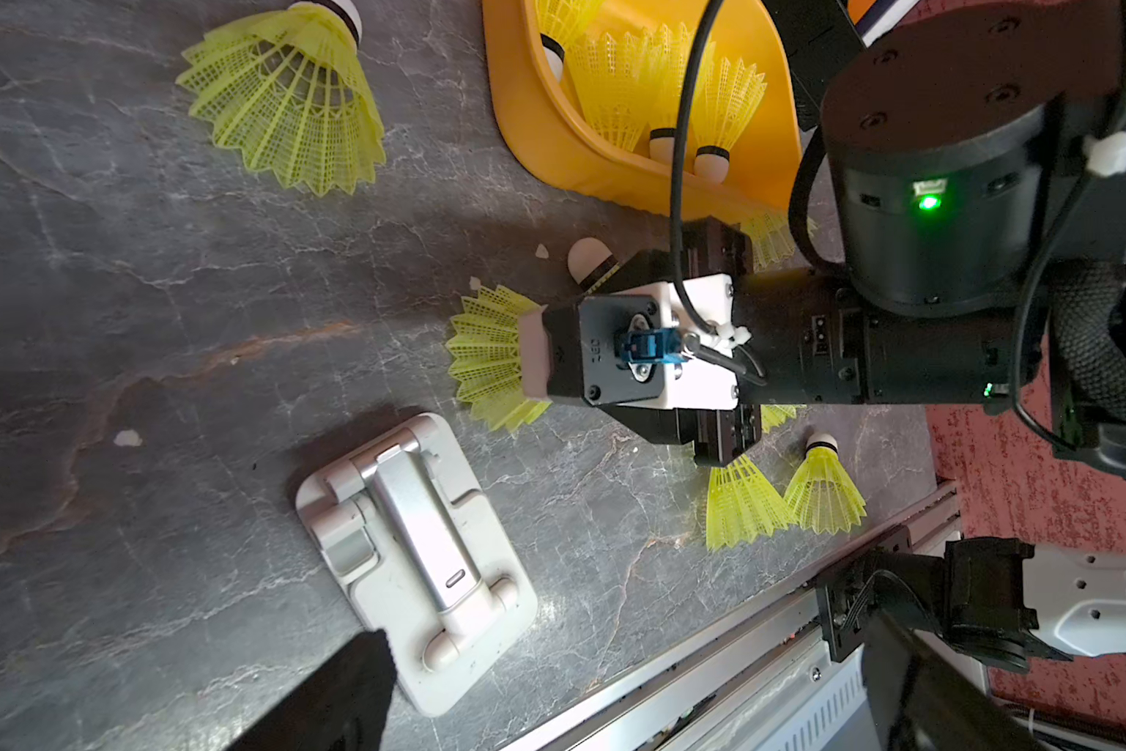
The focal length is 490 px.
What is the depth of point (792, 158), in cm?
38.7
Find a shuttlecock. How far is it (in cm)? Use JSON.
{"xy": [277, 80], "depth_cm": 20.8}
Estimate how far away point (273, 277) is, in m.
0.20
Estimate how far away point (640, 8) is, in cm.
36.0
